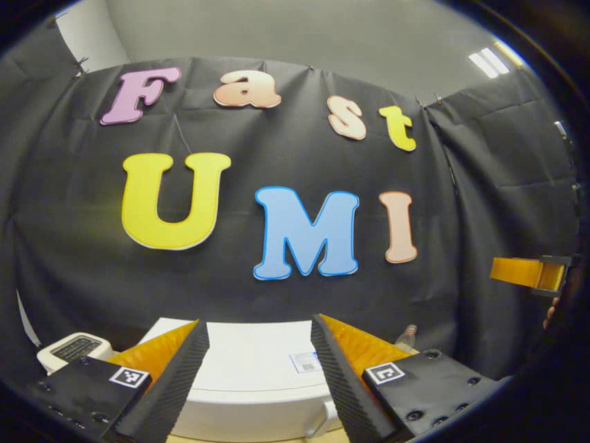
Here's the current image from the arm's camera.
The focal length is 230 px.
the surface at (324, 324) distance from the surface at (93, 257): 666mm.
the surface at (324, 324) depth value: 129mm.
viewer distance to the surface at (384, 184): 816mm.
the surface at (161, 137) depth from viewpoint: 574mm.
